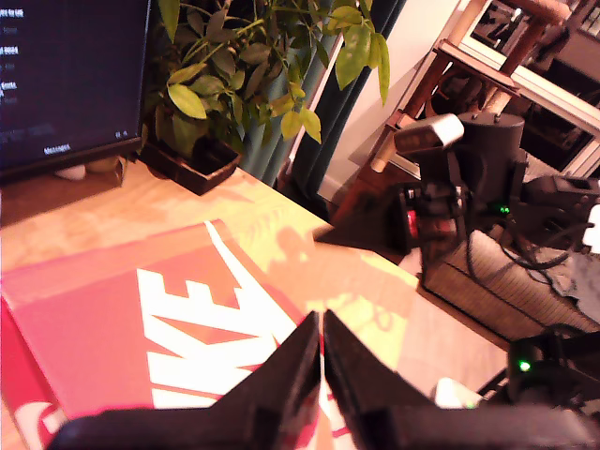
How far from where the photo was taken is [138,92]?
482mm

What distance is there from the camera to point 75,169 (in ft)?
1.948

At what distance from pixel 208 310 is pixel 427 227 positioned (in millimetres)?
213

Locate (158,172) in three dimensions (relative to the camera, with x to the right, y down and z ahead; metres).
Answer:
(-0.248, -0.100, 0.696)

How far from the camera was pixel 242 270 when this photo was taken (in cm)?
44.9

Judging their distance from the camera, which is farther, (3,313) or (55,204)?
(55,204)

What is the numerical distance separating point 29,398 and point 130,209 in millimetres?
330

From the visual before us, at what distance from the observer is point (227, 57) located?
574 mm

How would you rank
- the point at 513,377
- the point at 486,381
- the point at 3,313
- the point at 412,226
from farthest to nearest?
the point at 486,381, the point at 513,377, the point at 412,226, the point at 3,313

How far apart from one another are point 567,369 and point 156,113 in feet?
2.008

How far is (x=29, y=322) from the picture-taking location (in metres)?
0.311

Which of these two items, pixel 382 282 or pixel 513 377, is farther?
pixel 382 282

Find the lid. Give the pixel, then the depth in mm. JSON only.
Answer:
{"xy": [170, 320], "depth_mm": 364}

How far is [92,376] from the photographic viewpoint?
11.83 inches

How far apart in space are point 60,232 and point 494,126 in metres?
0.505

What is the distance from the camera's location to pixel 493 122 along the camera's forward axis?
40.0cm

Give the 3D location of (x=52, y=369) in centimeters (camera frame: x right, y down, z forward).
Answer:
(-17.6, 9.4, 29.2)

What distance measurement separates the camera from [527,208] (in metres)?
0.407
